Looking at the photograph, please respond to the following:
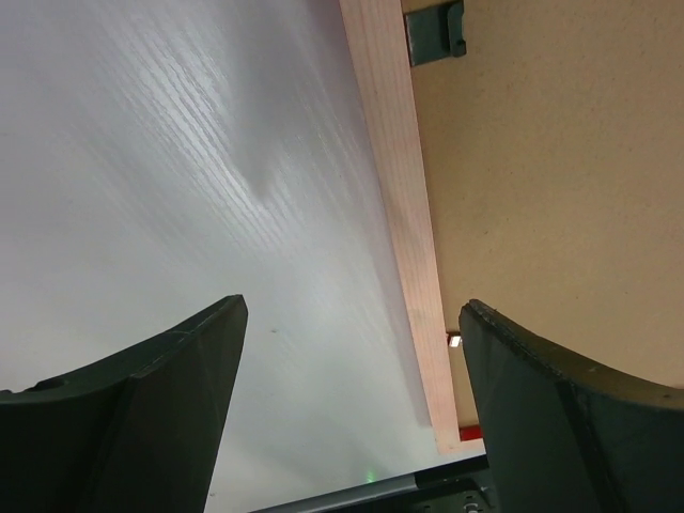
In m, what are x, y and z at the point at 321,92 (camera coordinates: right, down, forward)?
(-0.009, -0.053, 0.135)

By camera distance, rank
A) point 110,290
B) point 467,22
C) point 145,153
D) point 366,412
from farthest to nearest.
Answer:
point 366,412, point 110,290, point 145,153, point 467,22

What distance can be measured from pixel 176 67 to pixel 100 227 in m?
0.077

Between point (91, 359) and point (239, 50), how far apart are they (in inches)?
7.39

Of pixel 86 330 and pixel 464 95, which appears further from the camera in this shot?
pixel 86 330

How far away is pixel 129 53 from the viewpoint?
0.126 meters

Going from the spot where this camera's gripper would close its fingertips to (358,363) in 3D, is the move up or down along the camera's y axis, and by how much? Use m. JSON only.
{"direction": "down", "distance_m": 0.042}

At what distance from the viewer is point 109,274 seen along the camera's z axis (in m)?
0.185

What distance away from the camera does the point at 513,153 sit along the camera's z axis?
0.149 meters

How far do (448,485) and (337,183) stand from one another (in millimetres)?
317

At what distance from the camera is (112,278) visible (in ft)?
0.613

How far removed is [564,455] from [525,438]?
1.8 cm

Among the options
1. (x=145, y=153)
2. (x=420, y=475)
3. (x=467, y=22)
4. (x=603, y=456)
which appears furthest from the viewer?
(x=420, y=475)

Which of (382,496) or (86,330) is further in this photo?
(382,496)

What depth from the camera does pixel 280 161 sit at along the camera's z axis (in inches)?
6.01

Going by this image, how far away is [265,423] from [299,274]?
5.64 inches

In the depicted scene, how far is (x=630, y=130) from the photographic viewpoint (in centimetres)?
14.6

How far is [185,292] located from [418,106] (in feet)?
0.435

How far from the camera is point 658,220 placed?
17.4 centimetres

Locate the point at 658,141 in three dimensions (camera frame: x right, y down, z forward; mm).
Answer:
(113, -42, 149)

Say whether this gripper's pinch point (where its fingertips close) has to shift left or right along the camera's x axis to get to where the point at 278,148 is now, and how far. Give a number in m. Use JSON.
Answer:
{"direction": "left", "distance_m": 0.026}

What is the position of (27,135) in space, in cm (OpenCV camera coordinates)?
(-10.9, -4.2, 14.1)

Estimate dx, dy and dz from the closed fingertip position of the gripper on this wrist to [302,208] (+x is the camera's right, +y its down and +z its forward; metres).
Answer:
(-0.019, -0.038, 0.017)

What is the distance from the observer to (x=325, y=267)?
188mm

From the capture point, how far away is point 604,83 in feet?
0.440

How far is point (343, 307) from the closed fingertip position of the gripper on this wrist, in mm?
57

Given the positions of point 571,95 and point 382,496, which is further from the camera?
point 382,496
